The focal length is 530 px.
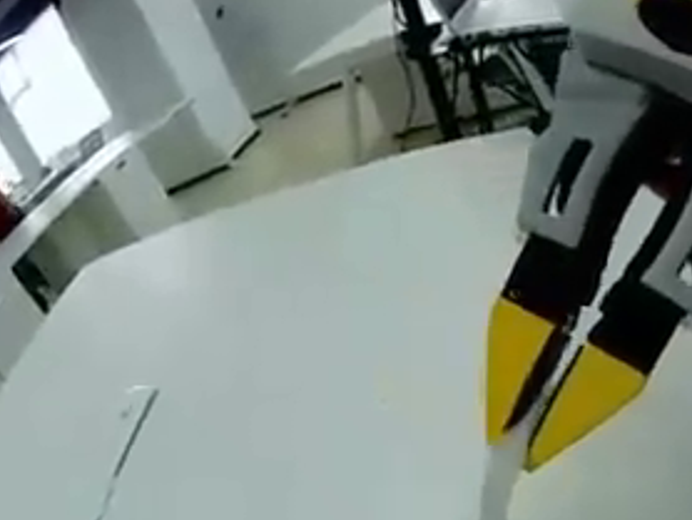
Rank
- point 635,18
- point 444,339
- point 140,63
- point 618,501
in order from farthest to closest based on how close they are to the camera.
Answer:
point 140,63 > point 444,339 > point 618,501 > point 635,18

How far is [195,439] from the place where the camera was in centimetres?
48.4

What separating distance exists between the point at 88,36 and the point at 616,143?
5.145 m

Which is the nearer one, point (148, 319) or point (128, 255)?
point (148, 319)

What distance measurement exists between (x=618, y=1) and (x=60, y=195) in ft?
11.563

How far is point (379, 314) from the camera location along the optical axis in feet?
1.675

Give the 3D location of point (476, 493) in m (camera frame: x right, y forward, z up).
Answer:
(0.082, 0.310, -0.151)

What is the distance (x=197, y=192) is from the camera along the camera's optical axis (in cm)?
418.7

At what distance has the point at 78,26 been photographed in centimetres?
408.6

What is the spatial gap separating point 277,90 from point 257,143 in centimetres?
93.9

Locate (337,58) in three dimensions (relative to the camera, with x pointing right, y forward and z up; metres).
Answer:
(-0.072, 2.201, 0.882)

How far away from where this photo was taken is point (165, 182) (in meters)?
4.477

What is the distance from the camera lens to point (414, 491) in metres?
0.333

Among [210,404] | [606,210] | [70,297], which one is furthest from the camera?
[70,297]

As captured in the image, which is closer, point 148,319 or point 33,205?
point 148,319

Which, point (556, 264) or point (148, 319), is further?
point (148, 319)

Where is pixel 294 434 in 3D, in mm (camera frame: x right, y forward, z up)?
(-46, 428, -144)

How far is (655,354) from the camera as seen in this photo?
0.131 meters

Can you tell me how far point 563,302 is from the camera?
150 millimetres

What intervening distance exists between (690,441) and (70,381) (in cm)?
79.8

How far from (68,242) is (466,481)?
128.71 inches

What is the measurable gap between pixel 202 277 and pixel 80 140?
16.727 ft

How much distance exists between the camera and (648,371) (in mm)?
132
